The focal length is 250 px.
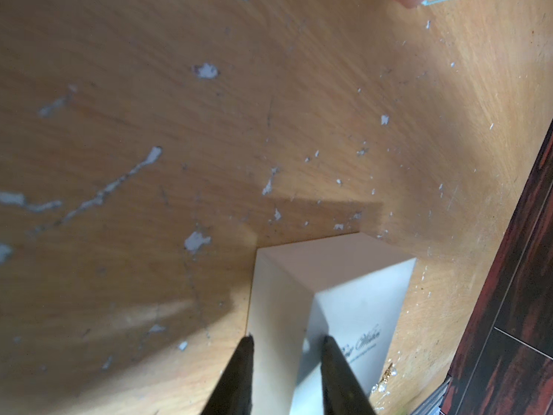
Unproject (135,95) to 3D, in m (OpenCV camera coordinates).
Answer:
(-0.038, -0.029, 0.068)

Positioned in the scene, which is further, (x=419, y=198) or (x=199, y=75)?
(x=419, y=198)

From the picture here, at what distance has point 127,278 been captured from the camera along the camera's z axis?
80mm

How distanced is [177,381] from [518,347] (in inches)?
28.17

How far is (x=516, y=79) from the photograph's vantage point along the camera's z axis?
27.5 cm

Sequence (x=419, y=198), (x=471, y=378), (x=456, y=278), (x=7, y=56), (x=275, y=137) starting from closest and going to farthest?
(x=7, y=56) → (x=275, y=137) → (x=419, y=198) → (x=456, y=278) → (x=471, y=378)

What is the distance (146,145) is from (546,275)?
2.428 feet

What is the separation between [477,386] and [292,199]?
2.388 ft

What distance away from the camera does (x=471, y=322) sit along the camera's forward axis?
22.50 inches

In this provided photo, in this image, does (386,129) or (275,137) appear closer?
(275,137)

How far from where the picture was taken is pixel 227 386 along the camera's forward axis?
2.73 inches

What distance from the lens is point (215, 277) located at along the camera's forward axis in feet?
0.330

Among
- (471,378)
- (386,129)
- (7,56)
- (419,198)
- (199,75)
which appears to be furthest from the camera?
(471,378)

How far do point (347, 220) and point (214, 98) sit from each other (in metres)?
0.098

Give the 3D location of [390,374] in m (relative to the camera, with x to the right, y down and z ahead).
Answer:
(0.132, 0.180, 0.288)

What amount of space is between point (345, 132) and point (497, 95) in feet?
0.785

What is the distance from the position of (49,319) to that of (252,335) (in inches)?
2.80

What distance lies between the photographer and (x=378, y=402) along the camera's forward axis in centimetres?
29.3

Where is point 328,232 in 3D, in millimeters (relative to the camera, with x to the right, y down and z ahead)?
(29, 13, 138)

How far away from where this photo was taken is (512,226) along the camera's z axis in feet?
1.772

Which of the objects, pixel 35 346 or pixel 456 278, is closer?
pixel 35 346

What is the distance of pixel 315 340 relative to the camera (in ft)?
0.287

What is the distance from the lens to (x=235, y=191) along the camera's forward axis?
95mm
